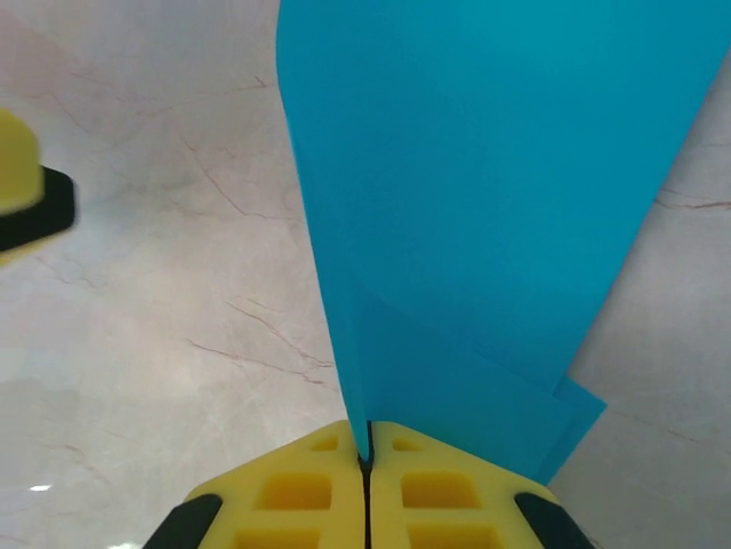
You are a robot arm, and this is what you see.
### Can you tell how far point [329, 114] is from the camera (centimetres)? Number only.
14.9

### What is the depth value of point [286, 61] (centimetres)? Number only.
16.4

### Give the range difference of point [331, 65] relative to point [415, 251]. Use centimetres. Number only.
2.9

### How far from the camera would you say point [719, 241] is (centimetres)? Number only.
9.2

